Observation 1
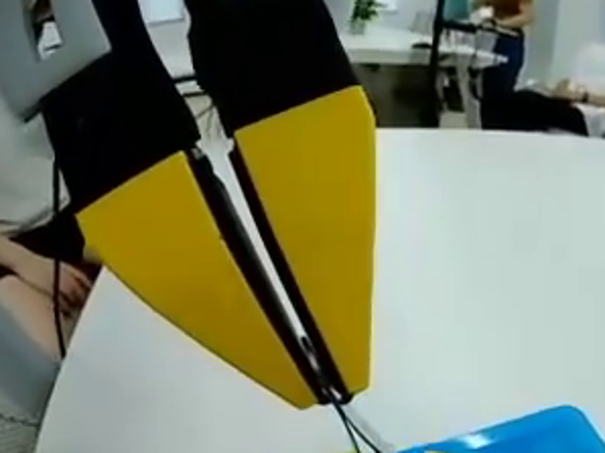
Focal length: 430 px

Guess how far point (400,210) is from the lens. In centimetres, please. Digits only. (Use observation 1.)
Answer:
45.5
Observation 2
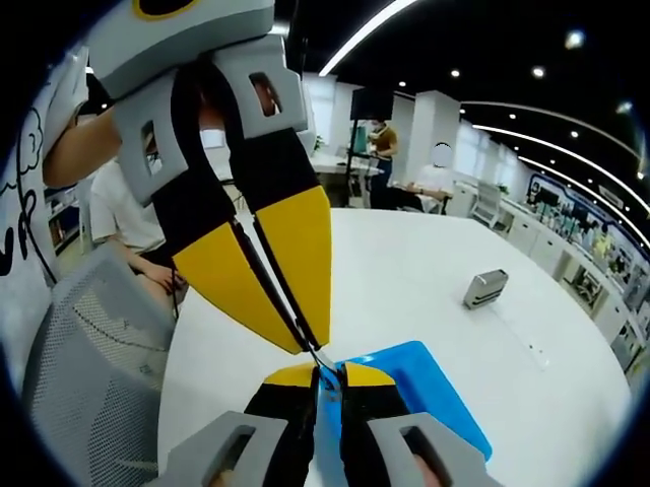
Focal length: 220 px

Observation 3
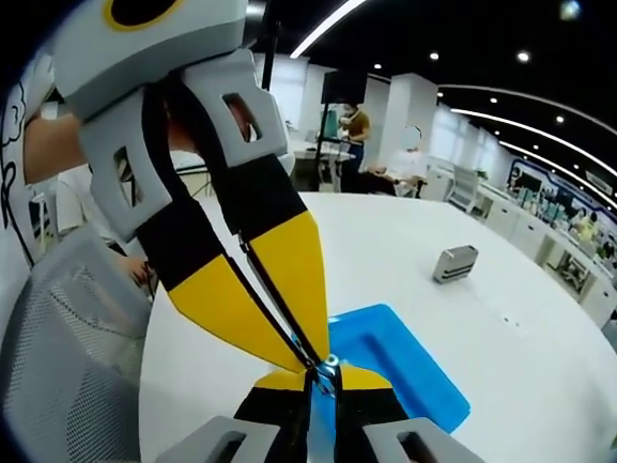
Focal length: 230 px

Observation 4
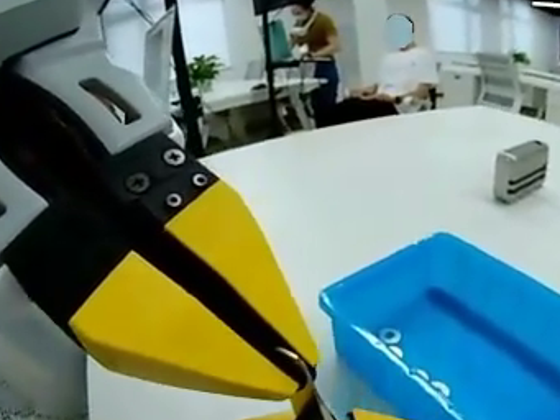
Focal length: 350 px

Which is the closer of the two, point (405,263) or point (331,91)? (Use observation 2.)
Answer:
point (405,263)
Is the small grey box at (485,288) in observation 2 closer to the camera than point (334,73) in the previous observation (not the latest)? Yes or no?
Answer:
yes
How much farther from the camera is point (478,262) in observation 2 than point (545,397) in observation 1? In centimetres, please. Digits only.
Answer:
29.5
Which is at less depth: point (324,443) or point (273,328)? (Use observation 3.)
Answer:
point (273,328)
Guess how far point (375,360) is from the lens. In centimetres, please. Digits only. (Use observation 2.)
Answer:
20.0
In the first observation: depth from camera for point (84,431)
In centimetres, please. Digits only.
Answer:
22.4
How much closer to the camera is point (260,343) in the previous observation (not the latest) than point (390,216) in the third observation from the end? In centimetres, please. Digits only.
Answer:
68.5
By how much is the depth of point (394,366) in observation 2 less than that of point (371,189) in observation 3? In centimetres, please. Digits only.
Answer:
194.0
